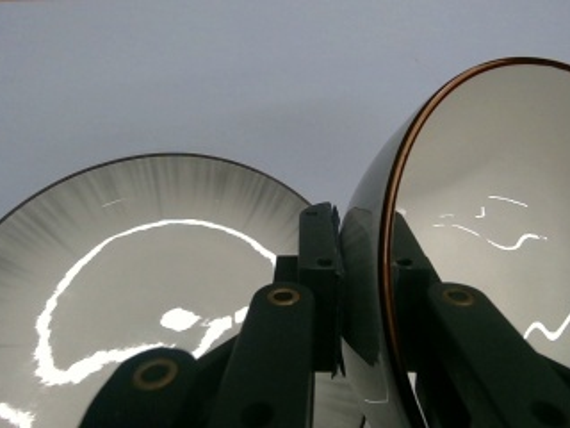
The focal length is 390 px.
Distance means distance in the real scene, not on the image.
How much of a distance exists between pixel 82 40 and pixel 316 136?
0.545 ft

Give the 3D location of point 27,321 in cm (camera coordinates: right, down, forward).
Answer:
(-11.4, 4.8, 17.7)

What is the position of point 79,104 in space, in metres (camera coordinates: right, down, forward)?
(-0.123, -0.066, 0.238)

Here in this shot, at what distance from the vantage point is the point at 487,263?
0.384ft

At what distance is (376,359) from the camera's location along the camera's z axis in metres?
0.064

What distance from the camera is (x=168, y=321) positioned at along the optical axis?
0.629ft

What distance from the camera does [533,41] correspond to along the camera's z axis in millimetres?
359

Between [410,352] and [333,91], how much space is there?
0.245m

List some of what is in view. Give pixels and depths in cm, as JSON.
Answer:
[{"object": "plate", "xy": [109, 286], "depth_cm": 19.3}, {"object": "dark-edged bowl", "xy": [535, 222], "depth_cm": 11.1}]

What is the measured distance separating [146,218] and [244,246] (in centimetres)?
5.3

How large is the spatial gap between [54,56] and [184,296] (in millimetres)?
178

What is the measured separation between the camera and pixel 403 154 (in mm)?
70

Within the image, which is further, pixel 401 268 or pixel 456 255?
pixel 456 255

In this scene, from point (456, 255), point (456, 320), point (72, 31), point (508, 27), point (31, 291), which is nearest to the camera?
point (456, 320)

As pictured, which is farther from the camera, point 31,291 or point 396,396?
point 31,291

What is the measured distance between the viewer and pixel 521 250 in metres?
0.114

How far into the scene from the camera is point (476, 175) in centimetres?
10.6

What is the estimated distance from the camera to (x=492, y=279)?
117mm
